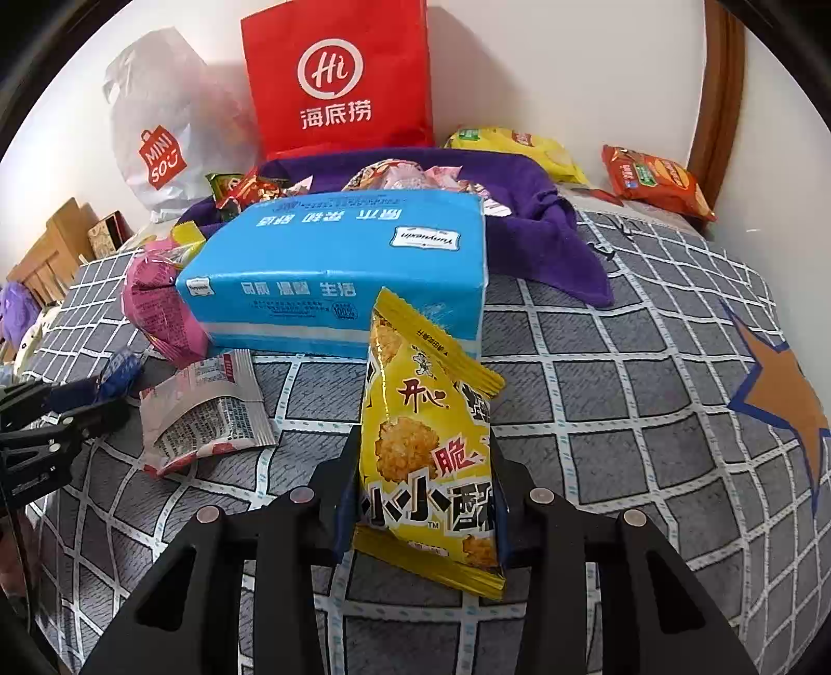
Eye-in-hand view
### Which edge should a side-to-side scan start from, left or right, if the blue tissue pack seen at (292,277) is meant to come after the yellow cracker packet seen at (425,416)?
right

### To make the yellow cracker packet seen at (425,416) bump the blue tissue pack seen at (292,277) by a sideways shove, should the shove go rightward or leftward, as the camera sees it?
leftward

### Suppose the wrist-camera picture is spun 180 degrees. Of the yellow cracker packet seen at (425,416) or the blue tissue pack seen at (292,277), which ends up closer to the image's bottom?
the blue tissue pack

### If detections are sorted by top-left-origin y in ascending order, which comes first, the blue tissue pack seen at (292,277) or the yellow cracker packet seen at (425,416)?
the blue tissue pack

